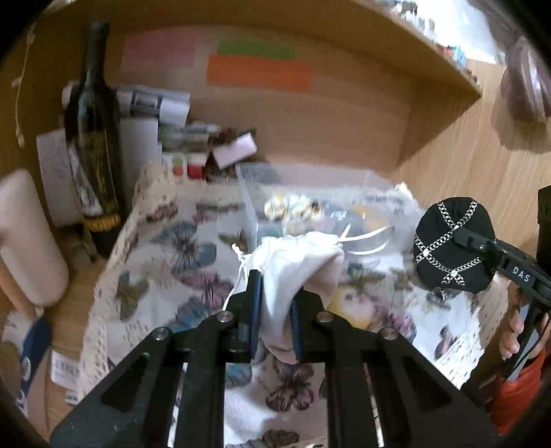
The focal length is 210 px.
- Could you estimate how much farther the spot at column 111, row 210 is from the camera than the spot at column 222, row 347?
- about 13.3cm
- Could you estimate how much farther the spot at column 284, row 187 is from the camera than the spot at column 164, row 315?
- about 20.9cm
- Could you estimate how much farther the spot at column 331, row 161 is from the camera than the spot at column 192, row 60?
- about 21.2cm
- what is distance of the spot at column 401, row 148 to the camera
- about 52.4cm
